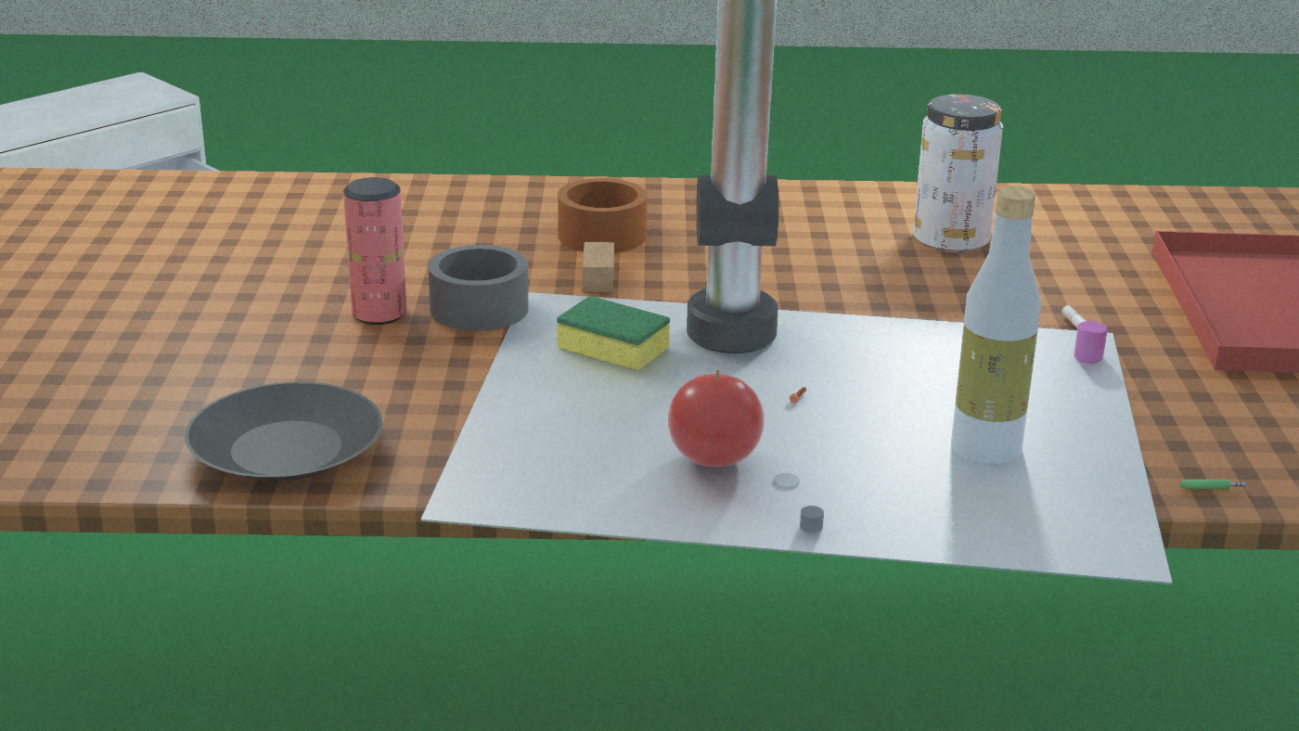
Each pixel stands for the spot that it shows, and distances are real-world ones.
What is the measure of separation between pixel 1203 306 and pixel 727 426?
60.2cm

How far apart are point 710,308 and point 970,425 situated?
0.30 meters

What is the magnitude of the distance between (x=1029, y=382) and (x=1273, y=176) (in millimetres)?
2708

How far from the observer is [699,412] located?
141.3 cm

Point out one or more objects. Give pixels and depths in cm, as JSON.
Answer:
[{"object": "can", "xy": [375, 250], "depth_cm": 164.6}]

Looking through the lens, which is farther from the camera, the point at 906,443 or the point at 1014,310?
the point at 906,443

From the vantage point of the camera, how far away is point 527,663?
2.28 m

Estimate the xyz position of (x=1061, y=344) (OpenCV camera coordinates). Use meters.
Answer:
(0.392, -0.020, 1.668)

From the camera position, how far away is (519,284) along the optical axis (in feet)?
5.50

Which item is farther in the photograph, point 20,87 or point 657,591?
point 20,87

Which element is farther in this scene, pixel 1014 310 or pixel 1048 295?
pixel 1048 295

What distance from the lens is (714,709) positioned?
220.2 centimetres

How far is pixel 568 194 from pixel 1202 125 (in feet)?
8.98

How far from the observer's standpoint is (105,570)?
8.044 feet

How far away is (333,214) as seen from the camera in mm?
1929

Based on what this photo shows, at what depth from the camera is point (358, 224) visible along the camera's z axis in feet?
5.37

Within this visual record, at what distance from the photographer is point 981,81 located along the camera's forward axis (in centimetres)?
446.8

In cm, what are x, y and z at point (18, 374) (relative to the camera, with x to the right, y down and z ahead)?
(-57.0, 0.8, 158.4)
